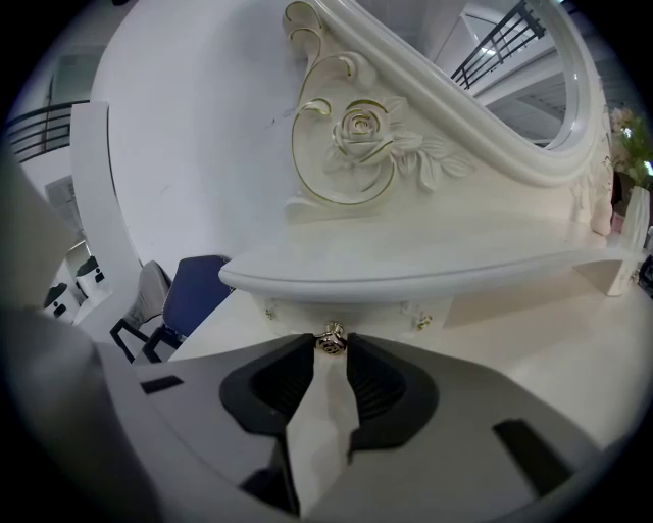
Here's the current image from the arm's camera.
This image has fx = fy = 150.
Quick one: depth of the surface at (369,126)? Roughly is fine. Don't use digits.
Twelve centimetres

Q: distance between the surface at (198,201) and the surface at (235,297)? Roughly is fine. Don't use digits.
Twenty-four centimetres

How much is the distance from the drawer knob at (329,341) to the surface at (385,170)? Roughly is fine. Don't use digits.
Eighteen centimetres

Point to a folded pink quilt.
Folded pink quilt not found

